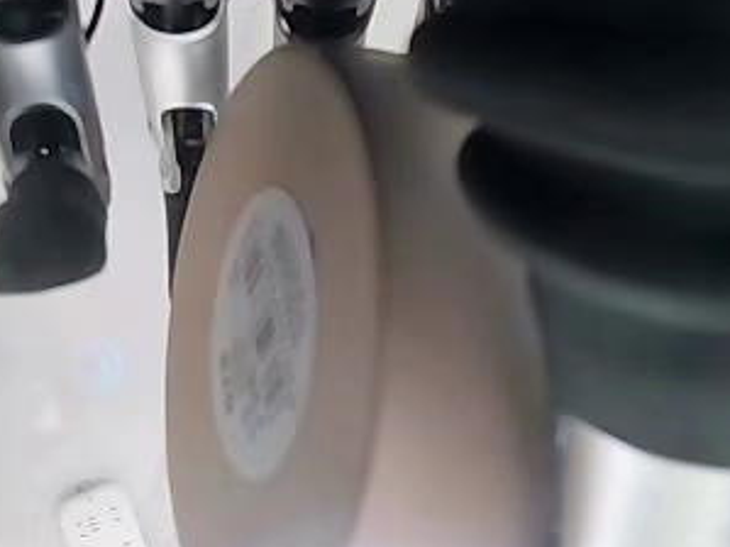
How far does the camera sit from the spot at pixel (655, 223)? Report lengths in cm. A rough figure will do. 6 cm.
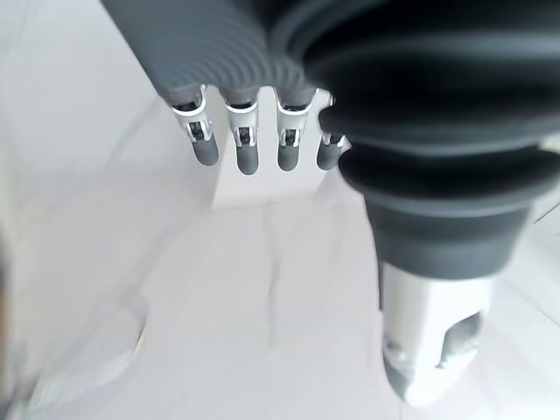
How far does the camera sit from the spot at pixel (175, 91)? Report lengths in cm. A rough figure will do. 10 cm.
